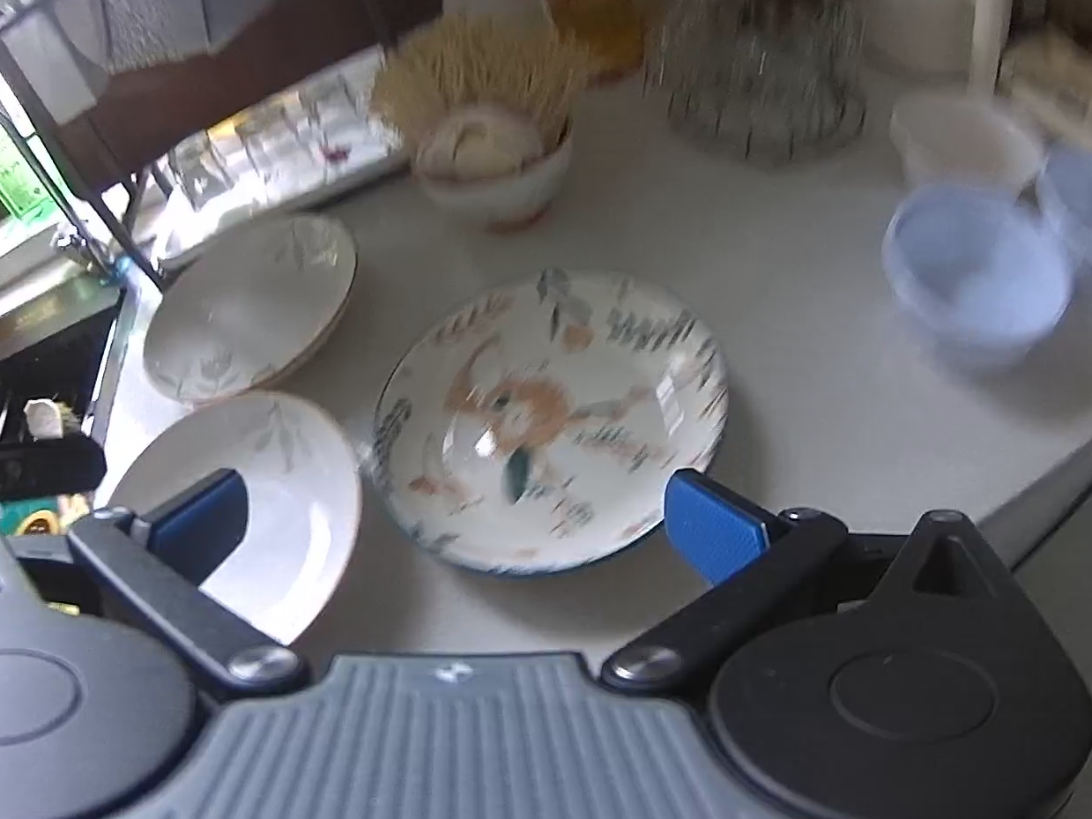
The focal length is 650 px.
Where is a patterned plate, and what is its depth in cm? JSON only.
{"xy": [549, 418], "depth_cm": 34.9}
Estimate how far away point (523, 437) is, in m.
0.35
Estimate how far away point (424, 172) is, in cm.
42.0
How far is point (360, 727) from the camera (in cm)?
4.6
